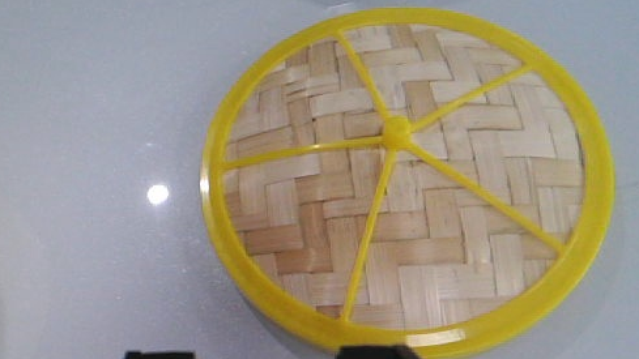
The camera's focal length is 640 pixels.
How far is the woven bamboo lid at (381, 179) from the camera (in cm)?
33.7
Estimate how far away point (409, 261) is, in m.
0.319
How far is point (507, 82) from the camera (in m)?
0.359
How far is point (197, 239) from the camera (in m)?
0.375
